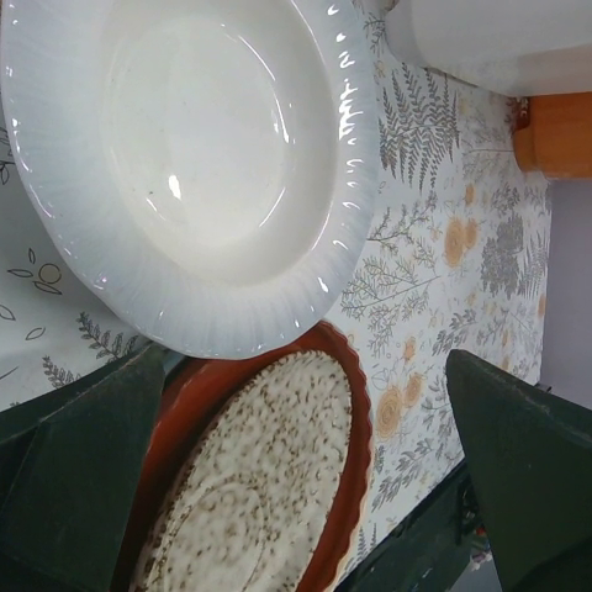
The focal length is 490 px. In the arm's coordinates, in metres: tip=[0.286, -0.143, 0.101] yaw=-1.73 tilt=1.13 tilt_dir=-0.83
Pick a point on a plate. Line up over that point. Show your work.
Plate: at (196, 138)
Spot straight below the gripper: (203, 341)
Gap right in the image: about 0.021 m
Gap up in the image: about 0.080 m
Image right, in the arm's axes = (cos(yaw), sin(yaw)) = (cos(-1.73), sin(-1.73)) = (-0.159, -0.987)
Image up, in the arm's axes = (-sin(yaw), cos(yaw)) = (0.987, -0.159)
Move = gap right * image right + gap up * image up = 0.021 * (-0.159, -0.987) + 0.080 * (0.987, -0.159) = (0.076, -0.033) m
New position = tip + move = (0.286, -0.143) + (0.076, -0.033) = (0.362, -0.176) m
Length of the move = sqrt(0.076^2 + (-0.033)^2) = 0.083 m
Lined up already (within 0.02 m)? 0.083 >= 0.02, so no
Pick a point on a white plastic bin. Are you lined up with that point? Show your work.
White plastic bin: at (517, 48)
Spot straight below the gripper: (203, 341)
Gap right in the image: about 0.189 m
Gap up in the image: about 0.153 m
Image right, in the arm's axes = (cos(yaw), sin(yaw)) = (cos(-1.73), sin(-1.73)) = (-0.159, -0.987)
Image up, in the arm's axes = (-sin(yaw), cos(yaw)) = (0.987, -0.159)
Move = gap right * image right + gap up * image up = 0.189 * (-0.159, -0.987) + 0.153 * (0.987, -0.159) = (0.121, -0.211) m
New position = tip + move = (0.286, -0.143) + (0.121, -0.211) = (0.407, -0.354) m
Length of the move = sqrt(0.121^2 + (-0.211)^2) = 0.243 m
Lined up (within 0.02 m)? 0.243 >= 0.02, so no
